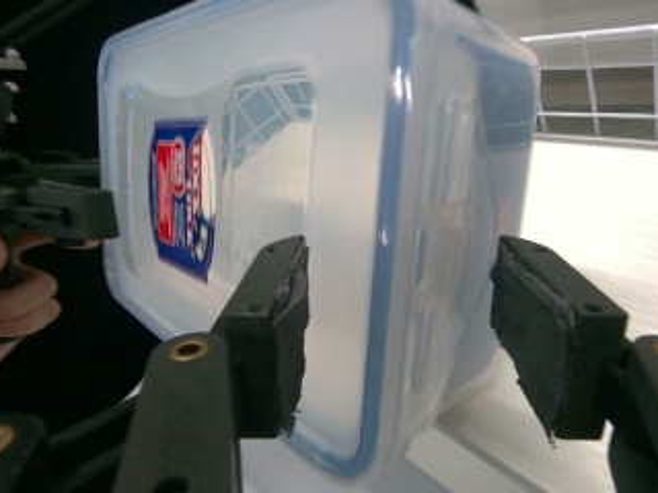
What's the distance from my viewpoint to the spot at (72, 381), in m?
about 1.242 m
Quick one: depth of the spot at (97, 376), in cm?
about 128.2 cm
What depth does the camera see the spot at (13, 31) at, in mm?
about 937 mm
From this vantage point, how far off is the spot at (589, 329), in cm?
about 6.9 cm
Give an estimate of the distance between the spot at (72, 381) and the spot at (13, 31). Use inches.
about 33.5 in
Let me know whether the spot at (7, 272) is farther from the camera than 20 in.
no
